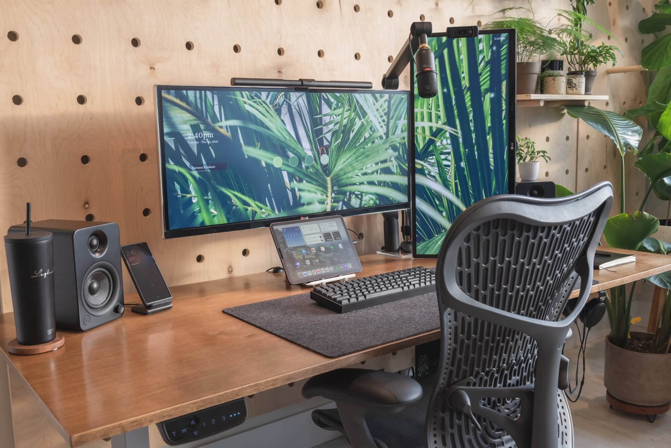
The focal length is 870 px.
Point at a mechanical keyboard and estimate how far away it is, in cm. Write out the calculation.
Position in the image: (374, 289)
Opposite edges: (311, 298), (434, 278)
Size in the image = √((434 − 311)² + (298 − 278)²) = 125 px
Actual size ≈ 28.9 cm
Depth = focal length × actual size ÷ size in the image = 870 × 28.9 ÷ 125 = 201.1 cm
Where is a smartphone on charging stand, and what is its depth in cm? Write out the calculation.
Position in the image: (146, 279)
Opposite edges: (132, 244), (159, 310)
Size in the image = √((159 − 132)² + (310 − 244)²) = 71 px
Actual size ≈ 16.3 cm
Depth = focal length × actual size ÷ size in the image = 870 × 16.3 ÷ 71 = 199.7 cm
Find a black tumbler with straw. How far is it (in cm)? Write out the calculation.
Position in the image: (31, 284)
Opposite edges: (26, 204), (35, 345)
Size in the image = √((35 − 26)² + (345 − 204)²) = 141 px
Actual size ≈ 27.7 cm
Depth = focal length × actual size ÷ size in the image = 870 × 27.7 ÷ 141 = 170.9 cm
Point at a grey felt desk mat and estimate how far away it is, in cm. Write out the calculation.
Position in the image: (341, 327)
Opposite edges: (222, 310), (437, 324)
Size in the image = √((437 − 222)² + (324 − 310)²) = 215 px
Actual size ≈ 45.8 cm
Depth = focal length × actual size ÷ size in the image = 870 × 45.8 ÷ 215 = 185.3 cm
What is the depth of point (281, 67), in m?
2.403
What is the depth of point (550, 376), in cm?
168.6
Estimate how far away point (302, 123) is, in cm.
220.8
